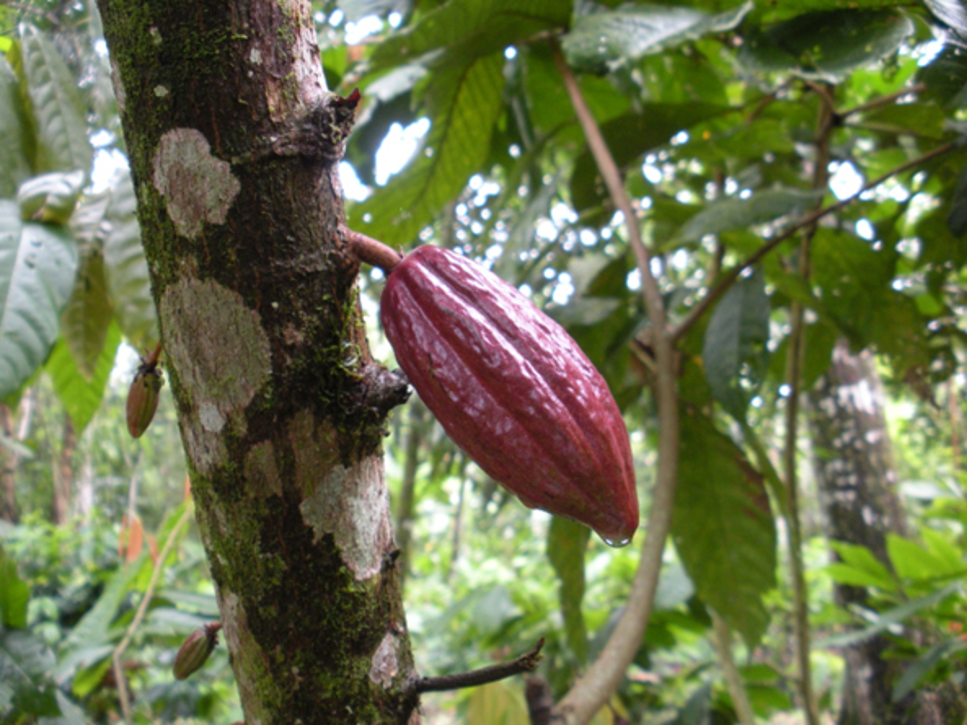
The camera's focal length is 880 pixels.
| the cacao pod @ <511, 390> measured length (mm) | 167 |
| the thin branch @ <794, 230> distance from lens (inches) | 25.4 |
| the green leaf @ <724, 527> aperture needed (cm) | 7.9 |
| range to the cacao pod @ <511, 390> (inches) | 16.0 |
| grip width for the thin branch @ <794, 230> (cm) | 0.7 |
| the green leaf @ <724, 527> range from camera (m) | 0.697 |
